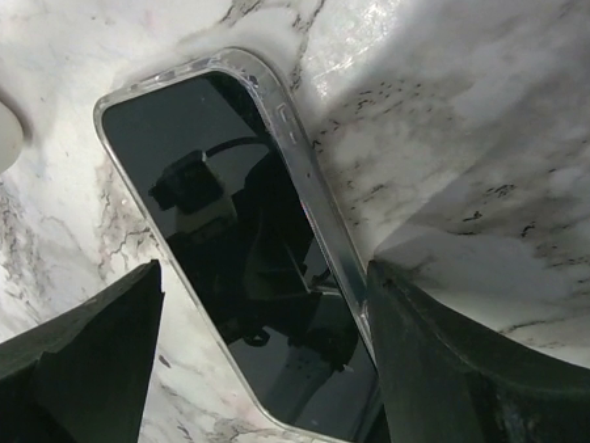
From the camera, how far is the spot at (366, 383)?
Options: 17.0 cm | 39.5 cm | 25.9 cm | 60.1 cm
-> 17.0 cm
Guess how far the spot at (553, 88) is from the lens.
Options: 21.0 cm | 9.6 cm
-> 9.6 cm
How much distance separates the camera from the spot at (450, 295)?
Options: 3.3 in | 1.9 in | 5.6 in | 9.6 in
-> 5.6 in
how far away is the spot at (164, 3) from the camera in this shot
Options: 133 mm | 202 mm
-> 133 mm
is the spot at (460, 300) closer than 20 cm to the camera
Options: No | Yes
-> Yes
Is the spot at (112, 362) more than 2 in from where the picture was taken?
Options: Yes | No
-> Yes
